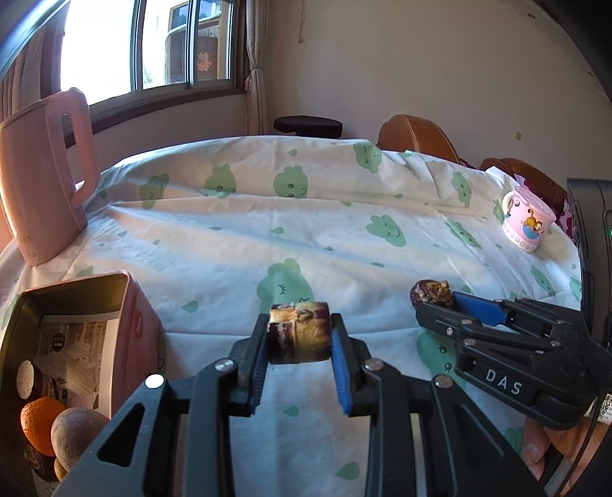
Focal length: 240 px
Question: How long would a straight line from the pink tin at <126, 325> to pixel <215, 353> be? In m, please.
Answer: ~0.06m.

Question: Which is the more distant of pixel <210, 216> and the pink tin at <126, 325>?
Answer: Pixel <210, 216>.

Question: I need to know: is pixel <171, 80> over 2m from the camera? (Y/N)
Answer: N.

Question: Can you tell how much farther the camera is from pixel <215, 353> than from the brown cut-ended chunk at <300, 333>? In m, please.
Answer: ~0.03m.

